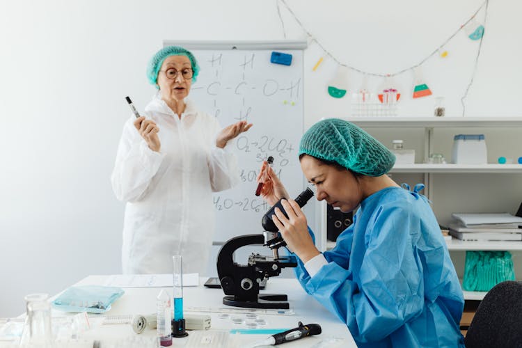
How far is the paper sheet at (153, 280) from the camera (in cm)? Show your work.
Edges: (108, 281), (200, 280)
Actual size ≈ 32.2 cm
Apparent size = √((200 - 108)² + (281 - 280)²) = 92 px
Focal length ≈ 480 px
Distance = focal length × actual size / apparent size = 480 × 32.2 / 92 = 168.0 cm
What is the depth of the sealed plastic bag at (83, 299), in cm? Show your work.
Edges: (55, 297), (117, 299)
Actual size ≈ 17.8 cm
Apparent size = √((117 - 55)² + (299 - 297)²) = 62 px
Distance = focal length × actual size / apparent size = 480 × 17.8 / 62 = 137.8 cm
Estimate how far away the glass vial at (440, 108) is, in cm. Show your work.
Edges: (439, 96), (439, 117)
Actual size ≈ 12.1 cm
Apparent size = 117 - 96 = 21 px
Distance = focal length × actual size / apparent size = 480 × 12.1 / 21 = 276.6 cm
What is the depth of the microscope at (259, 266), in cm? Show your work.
Edges: (307, 187), (280, 309)
Actual size ≈ 37.9 cm
Apparent size = √((307 - 280)² + (309 - 187)²) = 125 px
Distance = focal length × actual size / apparent size = 480 × 37.9 / 125 = 145.5 cm
